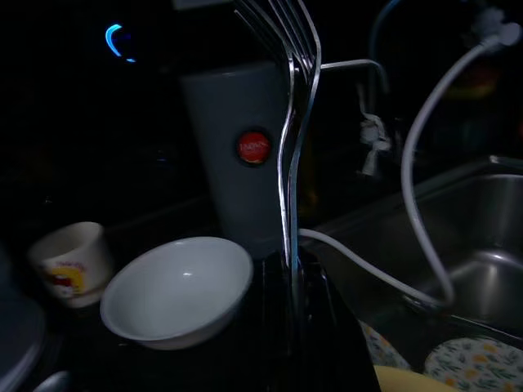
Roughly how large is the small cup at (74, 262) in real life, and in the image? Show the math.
Real size ≈ 10.1 cm
Edges: (59, 230), (93, 302)
Apparent size = sqrt((93 - 59)^2 + (302 - 230)^2) = 80 px
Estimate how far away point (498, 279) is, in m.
0.576
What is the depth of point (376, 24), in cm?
46.2
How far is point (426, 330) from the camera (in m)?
0.528
